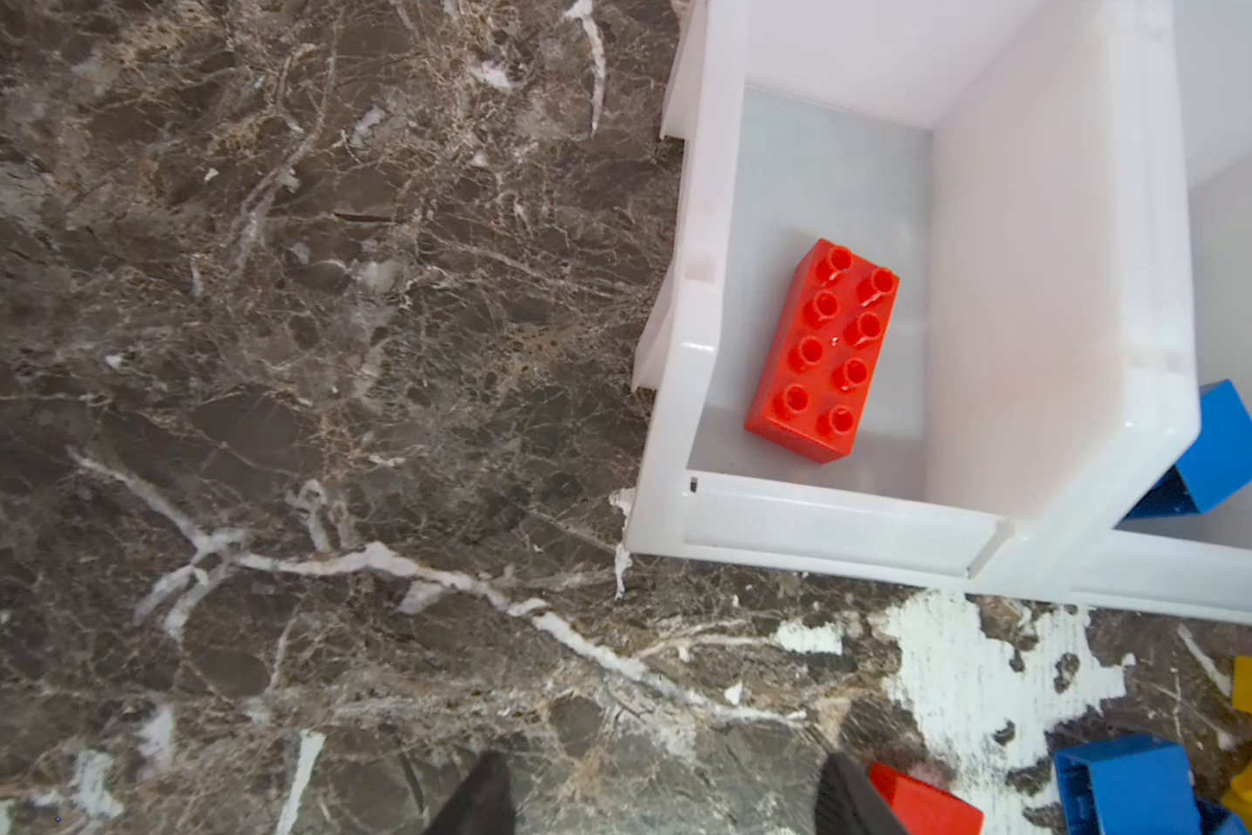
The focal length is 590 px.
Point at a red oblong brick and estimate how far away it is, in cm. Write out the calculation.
Pixel: (824, 352)
Edge pixels: (774, 335), (875, 369)
Size in the image = √((875 - 774)² + (369 - 335)²) = 107 px
Real size ≈ 3.4 cm
Distance from the camera = focal length · real size / size in the image = 590 · 3.4 / 107 = 18.7 cm
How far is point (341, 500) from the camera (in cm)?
17.9
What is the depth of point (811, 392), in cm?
19.2
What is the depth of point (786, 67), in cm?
21.6
